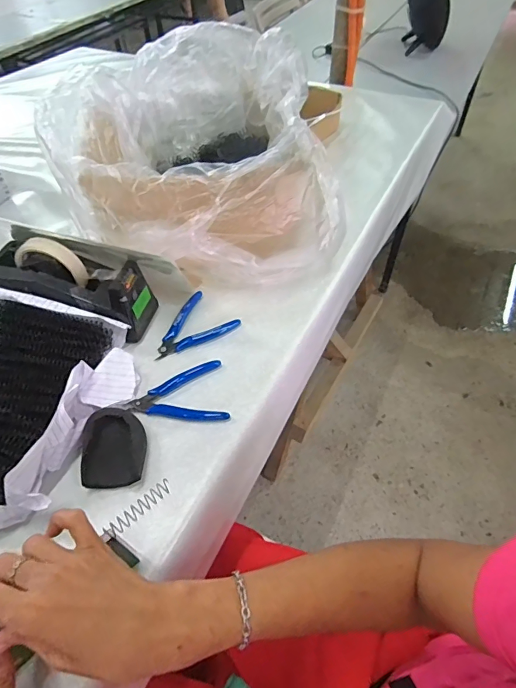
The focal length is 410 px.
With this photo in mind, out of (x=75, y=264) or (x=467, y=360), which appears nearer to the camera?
(x=75, y=264)

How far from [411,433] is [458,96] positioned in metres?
1.176

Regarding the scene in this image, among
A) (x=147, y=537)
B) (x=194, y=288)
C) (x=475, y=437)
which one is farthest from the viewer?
(x=475, y=437)

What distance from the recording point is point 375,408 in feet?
4.453

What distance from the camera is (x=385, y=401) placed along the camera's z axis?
4.483 feet

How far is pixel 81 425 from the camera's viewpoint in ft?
1.519

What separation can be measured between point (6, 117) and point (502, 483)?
1.596 meters

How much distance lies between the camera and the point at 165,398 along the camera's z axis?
19.40 inches

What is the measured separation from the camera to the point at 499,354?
1433mm

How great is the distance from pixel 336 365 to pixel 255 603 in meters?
0.981

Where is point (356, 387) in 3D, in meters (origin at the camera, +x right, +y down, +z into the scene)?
(0.337, 0.147, 1.407)

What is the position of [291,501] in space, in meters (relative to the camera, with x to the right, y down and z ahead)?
(0.097, 0.452, 1.179)

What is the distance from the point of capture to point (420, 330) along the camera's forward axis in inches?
60.62

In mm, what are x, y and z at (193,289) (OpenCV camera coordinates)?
(-94, -80, 604)

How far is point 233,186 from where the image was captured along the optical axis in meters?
0.501

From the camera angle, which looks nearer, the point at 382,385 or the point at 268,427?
the point at 268,427

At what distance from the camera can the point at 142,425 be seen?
0.467 metres

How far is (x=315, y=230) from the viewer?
54.6 cm

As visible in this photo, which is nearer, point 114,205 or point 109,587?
point 109,587

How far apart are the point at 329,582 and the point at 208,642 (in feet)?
0.330

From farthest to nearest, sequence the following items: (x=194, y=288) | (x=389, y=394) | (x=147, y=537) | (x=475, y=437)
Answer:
(x=389, y=394)
(x=475, y=437)
(x=194, y=288)
(x=147, y=537)

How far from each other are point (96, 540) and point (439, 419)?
1.215 metres

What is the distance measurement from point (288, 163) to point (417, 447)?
1.033m
